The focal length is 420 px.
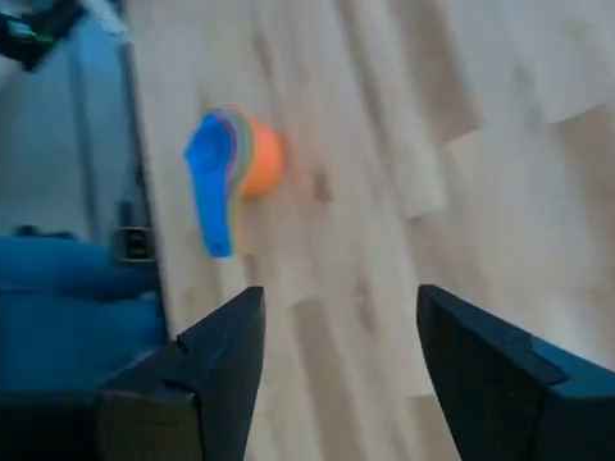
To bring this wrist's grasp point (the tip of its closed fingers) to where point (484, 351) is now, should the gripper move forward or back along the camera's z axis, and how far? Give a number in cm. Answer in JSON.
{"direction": "back", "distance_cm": 3.6}

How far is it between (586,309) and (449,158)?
0.486 ft

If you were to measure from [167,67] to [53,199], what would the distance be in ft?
7.056

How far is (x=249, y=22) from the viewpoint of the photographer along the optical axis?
1.558ft

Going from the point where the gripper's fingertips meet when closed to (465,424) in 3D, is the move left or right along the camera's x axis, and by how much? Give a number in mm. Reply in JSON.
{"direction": "right", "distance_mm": 21}

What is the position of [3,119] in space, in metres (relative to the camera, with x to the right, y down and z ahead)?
(-2.047, -0.745, 2.768)

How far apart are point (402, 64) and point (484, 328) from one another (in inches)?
13.32

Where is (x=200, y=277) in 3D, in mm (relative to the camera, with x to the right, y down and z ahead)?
(-126, 55, 490)

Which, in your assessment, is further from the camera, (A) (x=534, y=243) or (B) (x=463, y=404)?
(A) (x=534, y=243)

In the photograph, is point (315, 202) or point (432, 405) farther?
point (315, 202)

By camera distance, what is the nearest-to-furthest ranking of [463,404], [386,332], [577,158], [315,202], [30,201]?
[463,404], [577,158], [386,332], [315,202], [30,201]

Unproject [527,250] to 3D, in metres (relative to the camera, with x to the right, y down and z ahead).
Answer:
(0.162, 0.015, 0.306)

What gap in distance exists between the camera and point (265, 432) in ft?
1.392

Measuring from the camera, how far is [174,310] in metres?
0.510

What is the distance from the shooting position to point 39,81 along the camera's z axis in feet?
8.273

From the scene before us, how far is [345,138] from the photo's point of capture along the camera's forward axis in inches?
15.59

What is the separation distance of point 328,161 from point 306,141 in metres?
0.035

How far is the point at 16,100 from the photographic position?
2676 mm

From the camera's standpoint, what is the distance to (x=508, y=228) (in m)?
0.314

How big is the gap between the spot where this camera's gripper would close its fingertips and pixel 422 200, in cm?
26.1

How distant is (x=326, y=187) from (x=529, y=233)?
181 mm

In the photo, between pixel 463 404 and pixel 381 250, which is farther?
pixel 381 250

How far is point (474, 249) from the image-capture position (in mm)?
326

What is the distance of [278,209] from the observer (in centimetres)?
43.4

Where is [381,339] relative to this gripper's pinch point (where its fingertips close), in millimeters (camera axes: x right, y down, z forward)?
(54, 77, 254)

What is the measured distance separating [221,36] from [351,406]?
436 mm

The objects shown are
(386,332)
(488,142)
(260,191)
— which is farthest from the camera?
(260,191)
